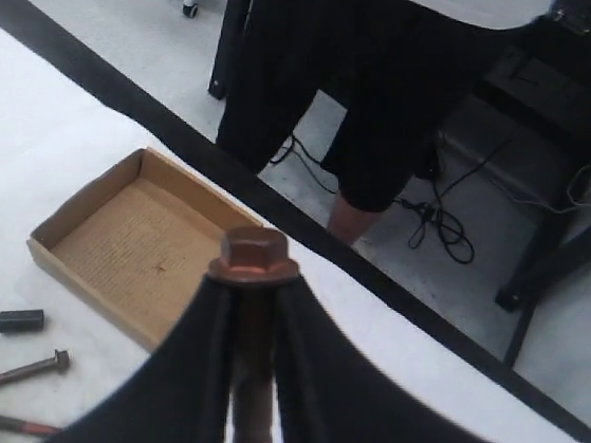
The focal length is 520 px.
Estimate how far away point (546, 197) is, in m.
1.682
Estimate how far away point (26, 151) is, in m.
0.549
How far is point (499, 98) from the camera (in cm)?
194.1
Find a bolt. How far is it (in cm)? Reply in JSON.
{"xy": [253, 254], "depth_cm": 11.0}
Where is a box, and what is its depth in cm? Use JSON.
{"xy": [57, 226], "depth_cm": 47.8}
